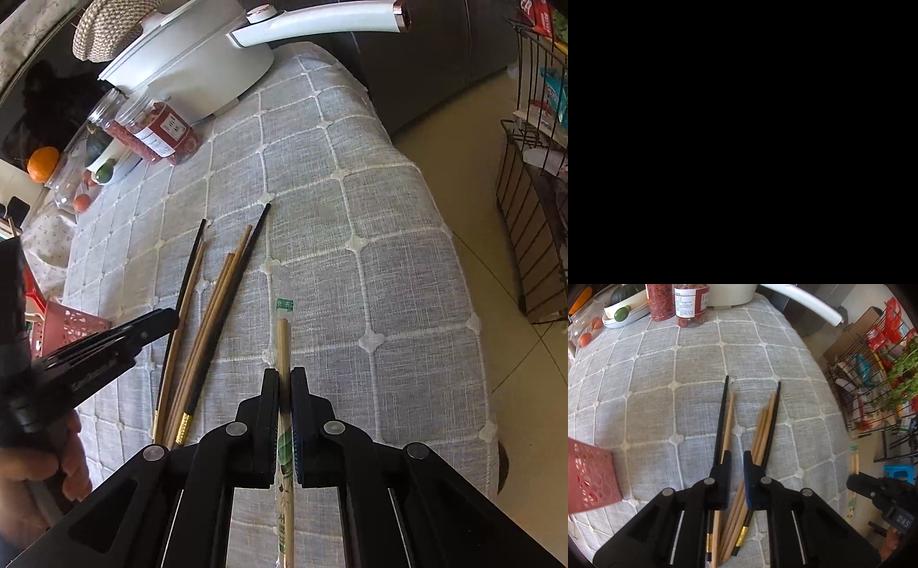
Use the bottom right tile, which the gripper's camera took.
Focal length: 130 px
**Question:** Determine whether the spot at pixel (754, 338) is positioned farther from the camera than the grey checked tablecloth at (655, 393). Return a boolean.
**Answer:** true

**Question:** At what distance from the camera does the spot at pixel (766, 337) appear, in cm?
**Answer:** 21.1 cm.

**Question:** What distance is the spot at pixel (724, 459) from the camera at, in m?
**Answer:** Around 0.105 m.

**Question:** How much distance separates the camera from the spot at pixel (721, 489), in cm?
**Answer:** Close to 7.5 cm.

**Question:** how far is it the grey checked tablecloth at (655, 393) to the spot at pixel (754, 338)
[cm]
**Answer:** About 18.4 cm, straight-line.

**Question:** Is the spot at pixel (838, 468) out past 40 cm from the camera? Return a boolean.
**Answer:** false

